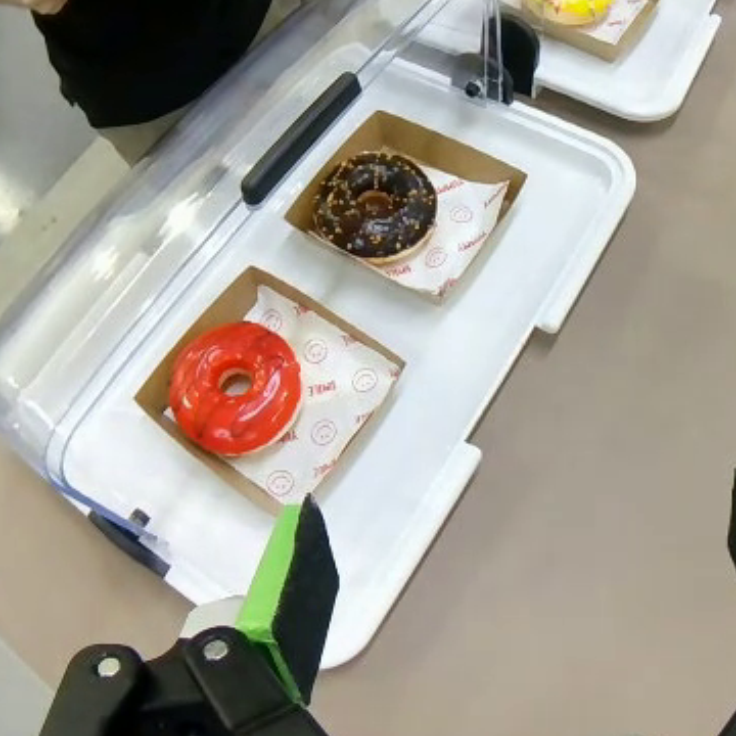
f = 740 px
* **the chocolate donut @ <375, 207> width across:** 0.093m
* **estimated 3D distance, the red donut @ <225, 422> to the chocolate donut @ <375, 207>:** 0.202m
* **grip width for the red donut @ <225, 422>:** 0.087m
